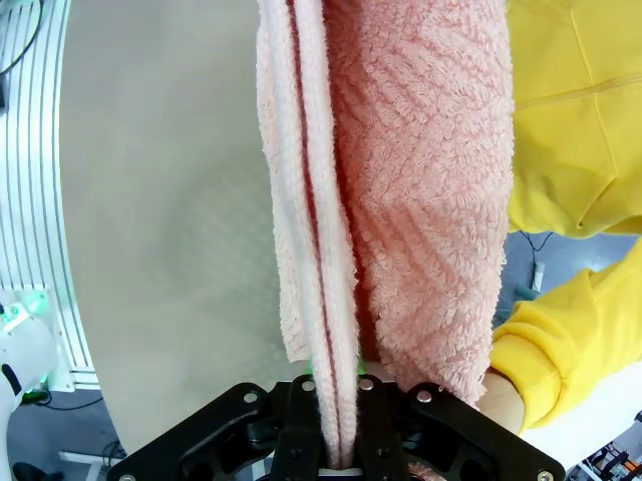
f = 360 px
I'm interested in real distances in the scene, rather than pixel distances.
Straight-line distance, the spot at column 188, row 28 to the spot at column 119, row 111: 14.9 cm.
From the lens, the spot at column 524, row 241 is about 169.1 cm away.
In camera coordinates, the spot at column 188, row 28 has a depth of 41.6 cm.
